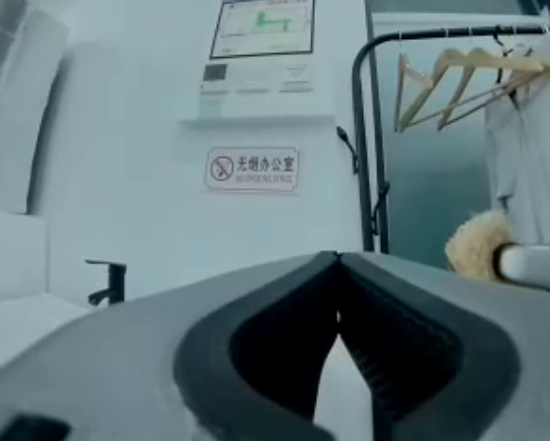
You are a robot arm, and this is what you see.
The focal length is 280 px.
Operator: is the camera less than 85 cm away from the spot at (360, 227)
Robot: yep
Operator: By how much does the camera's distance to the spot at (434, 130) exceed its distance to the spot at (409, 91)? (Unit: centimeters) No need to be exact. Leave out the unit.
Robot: 11
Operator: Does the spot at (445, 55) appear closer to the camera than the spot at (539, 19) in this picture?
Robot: yep
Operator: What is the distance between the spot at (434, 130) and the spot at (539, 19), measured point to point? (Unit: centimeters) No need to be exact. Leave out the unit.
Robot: 90
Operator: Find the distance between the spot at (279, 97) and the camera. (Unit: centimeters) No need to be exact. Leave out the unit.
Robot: 66
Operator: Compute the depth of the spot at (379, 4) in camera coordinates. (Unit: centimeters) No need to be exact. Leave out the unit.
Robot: 99
